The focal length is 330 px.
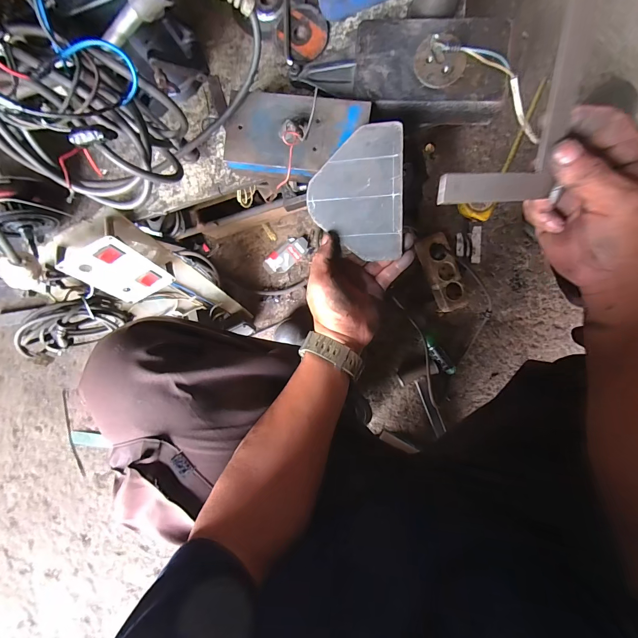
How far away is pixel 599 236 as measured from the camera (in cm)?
24.2

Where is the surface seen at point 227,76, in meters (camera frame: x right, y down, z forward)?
(-0.118, -0.313, 0.428)

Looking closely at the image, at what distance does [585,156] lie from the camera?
23.7 cm

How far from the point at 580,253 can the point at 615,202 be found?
48 millimetres

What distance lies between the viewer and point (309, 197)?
1.233 feet

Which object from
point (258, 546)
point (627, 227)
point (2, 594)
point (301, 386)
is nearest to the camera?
point (627, 227)

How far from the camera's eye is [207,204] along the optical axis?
66.5 centimetres

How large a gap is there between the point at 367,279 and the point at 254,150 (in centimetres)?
20.0

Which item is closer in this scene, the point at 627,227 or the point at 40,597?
the point at 627,227

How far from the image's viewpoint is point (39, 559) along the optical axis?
818 millimetres

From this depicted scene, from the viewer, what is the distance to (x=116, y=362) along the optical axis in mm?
294

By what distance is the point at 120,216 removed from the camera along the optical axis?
1.441ft

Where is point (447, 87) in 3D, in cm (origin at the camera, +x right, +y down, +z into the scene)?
(14.5, -26.1, 37.2)

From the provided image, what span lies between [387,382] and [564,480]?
43.8cm

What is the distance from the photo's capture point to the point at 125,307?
0.57 metres

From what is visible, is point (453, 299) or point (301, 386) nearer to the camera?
point (301, 386)

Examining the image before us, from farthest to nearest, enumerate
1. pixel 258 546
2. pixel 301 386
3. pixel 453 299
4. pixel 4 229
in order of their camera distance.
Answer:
1. pixel 453 299
2. pixel 4 229
3. pixel 301 386
4. pixel 258 546

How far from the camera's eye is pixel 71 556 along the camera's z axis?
81.2cm

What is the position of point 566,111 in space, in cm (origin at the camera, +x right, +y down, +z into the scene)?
(17.9, -15.0, 23.9)

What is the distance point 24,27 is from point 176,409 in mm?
334

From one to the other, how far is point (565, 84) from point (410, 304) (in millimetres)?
509

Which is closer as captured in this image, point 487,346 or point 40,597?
point 487,346

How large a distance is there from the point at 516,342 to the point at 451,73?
0.55 metres
